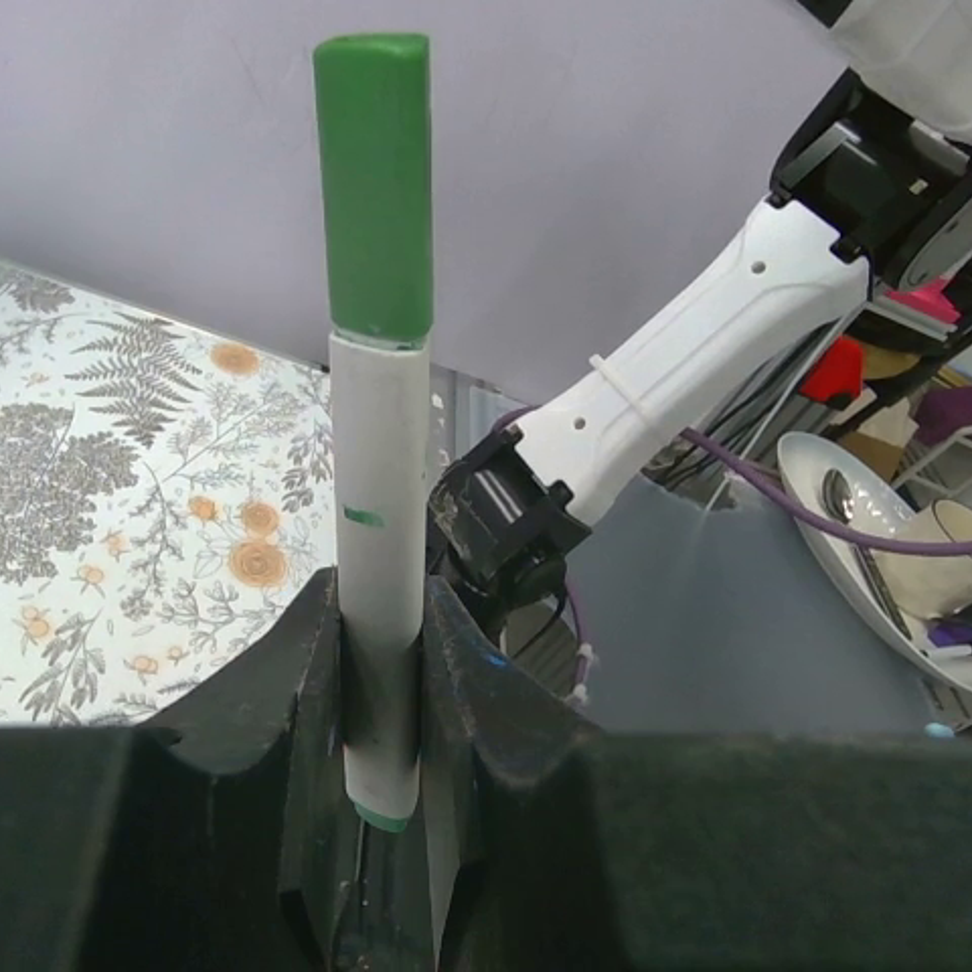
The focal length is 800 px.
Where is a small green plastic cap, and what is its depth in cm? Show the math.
Location: (371, 75)
Endpoints: (323, 191), (430, 189)
Size in pixels = √((430 - 323)² + (191 - 189)²) = 107 px
True size ≈ 1.1 cm
Depth = focal length · true size / size in pixels = 800 · 1.1 / 107 = 8.2 cm
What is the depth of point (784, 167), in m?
0.392
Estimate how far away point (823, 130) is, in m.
0.376
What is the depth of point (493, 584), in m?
0.457
